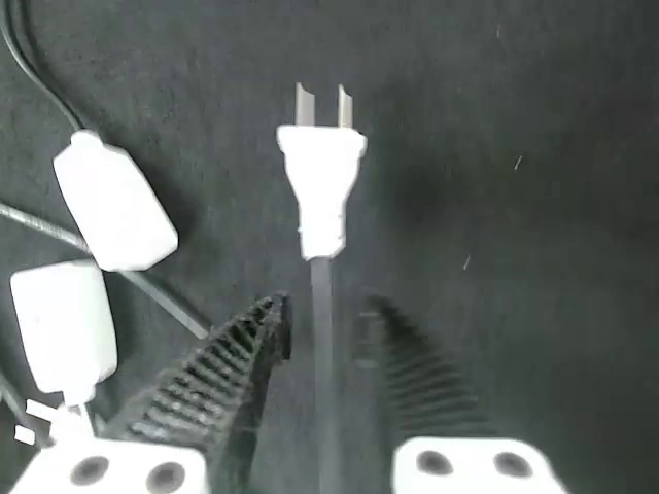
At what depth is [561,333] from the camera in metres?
0.17

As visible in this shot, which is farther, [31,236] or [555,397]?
[31,236]

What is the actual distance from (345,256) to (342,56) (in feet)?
0.25

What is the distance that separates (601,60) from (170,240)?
0.551 ft

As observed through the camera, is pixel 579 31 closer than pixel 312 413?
Yes

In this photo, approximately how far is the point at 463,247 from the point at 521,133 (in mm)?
45

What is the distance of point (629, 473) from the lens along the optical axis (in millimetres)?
167

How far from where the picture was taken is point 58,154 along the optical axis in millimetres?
200

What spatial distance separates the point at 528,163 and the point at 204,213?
124 millimetres

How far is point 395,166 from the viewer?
0.572 feet

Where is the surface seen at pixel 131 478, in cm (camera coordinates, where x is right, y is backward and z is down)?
(-3.0, -7.3, 3.7)

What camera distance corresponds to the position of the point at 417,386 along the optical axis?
9.5cm

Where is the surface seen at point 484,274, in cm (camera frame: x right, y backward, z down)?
(5.9, -17.2, 1.3)

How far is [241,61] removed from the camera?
0.18m

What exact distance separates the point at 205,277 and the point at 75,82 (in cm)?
9.8

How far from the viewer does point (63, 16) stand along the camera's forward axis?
0.641 feet

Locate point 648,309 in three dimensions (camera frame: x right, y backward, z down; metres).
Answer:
(0.113, -0.163, 0.024)

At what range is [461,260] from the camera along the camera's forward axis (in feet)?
0.57

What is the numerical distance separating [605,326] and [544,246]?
0.04 metres

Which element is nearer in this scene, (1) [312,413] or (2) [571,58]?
(2) [571,58]

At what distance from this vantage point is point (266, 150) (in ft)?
0.60
